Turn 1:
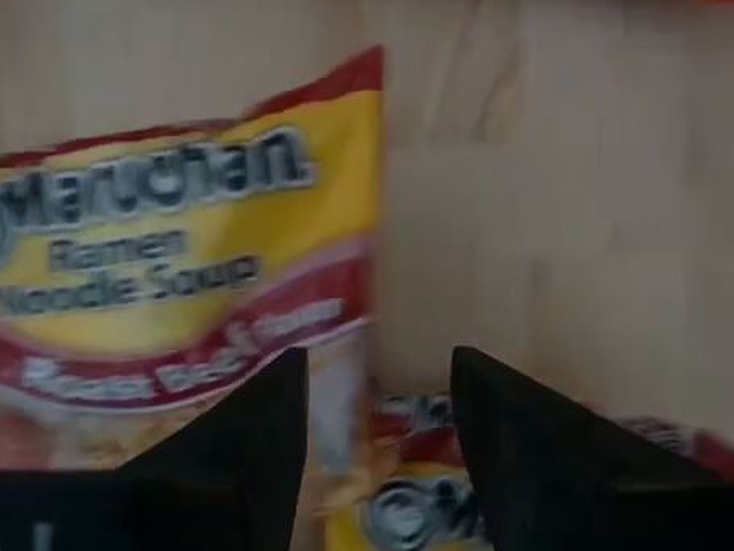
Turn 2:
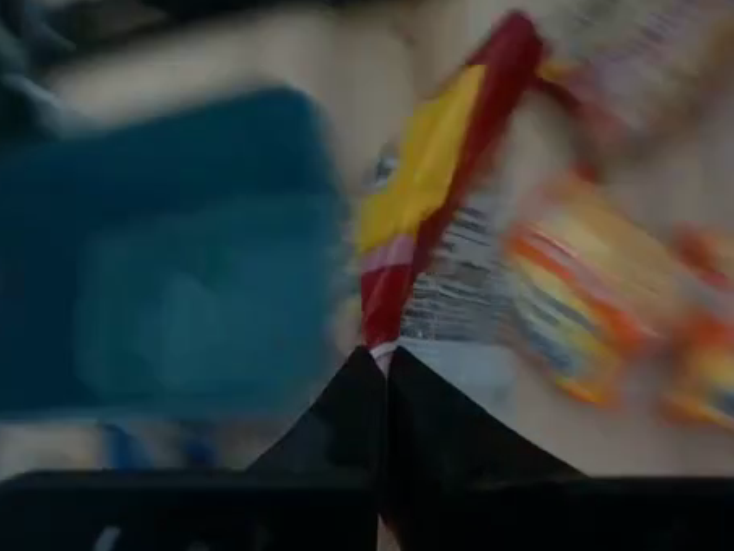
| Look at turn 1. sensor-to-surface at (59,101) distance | 15.9 centimetres |
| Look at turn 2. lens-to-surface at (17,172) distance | 35.0 centimetres |
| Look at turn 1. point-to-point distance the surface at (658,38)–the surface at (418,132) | 7.5 centimetres |
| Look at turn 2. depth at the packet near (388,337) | 10.7 centimetres |
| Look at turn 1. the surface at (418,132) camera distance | 16.0 centimetres |
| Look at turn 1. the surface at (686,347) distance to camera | 16.4 centimetres |
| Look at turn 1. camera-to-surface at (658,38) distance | 15.9 centimetres |
